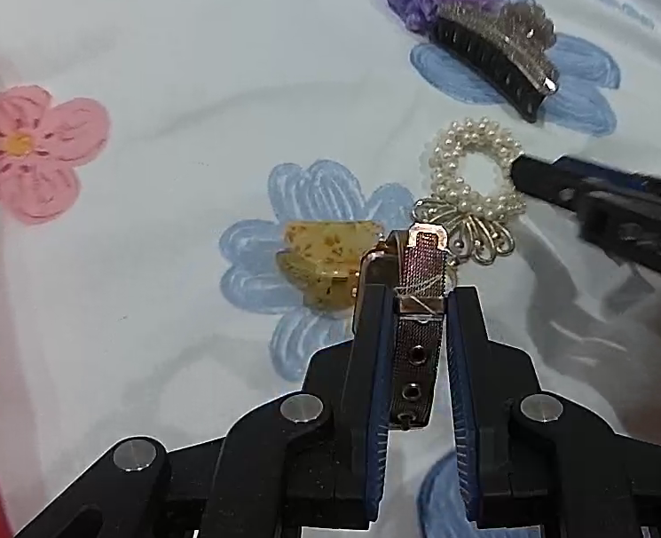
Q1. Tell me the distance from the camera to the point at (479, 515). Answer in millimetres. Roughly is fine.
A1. 70 mm

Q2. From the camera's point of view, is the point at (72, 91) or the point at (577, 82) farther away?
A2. The point at (577, 82)

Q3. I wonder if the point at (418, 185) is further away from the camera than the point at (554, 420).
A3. Yes

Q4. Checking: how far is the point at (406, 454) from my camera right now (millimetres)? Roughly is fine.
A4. 202 mm

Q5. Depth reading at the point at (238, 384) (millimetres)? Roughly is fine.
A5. 205 mm

